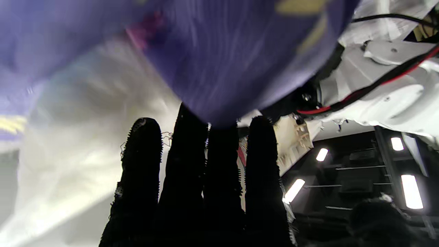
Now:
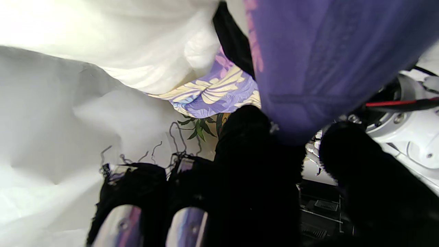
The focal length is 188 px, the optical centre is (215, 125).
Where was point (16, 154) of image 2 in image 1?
[66, 233]
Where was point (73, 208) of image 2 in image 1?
out of view
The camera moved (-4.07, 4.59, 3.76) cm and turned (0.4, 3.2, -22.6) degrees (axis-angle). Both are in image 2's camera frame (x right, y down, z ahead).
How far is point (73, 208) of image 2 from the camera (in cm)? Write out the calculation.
In image 1: out of view, so can't triangulate
Depth by eye: about 59.1 cm
